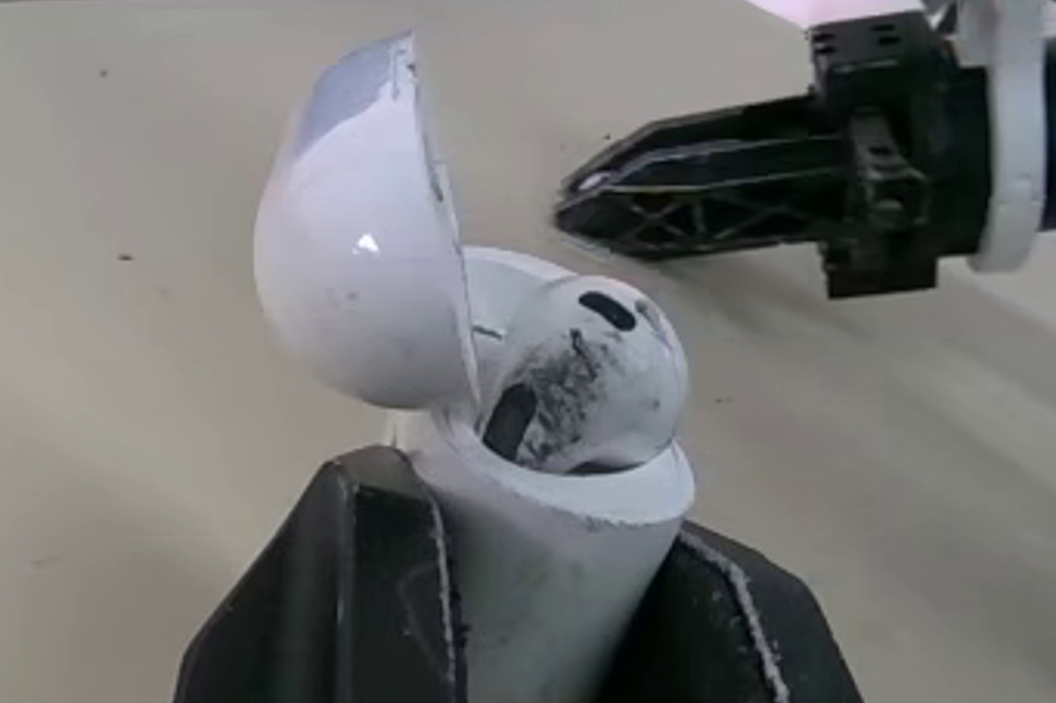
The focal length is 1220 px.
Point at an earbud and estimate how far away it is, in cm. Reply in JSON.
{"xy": [586, 394], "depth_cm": 8.2}
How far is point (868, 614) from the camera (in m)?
0.22
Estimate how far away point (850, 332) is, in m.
0.32
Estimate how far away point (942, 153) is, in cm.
27.3
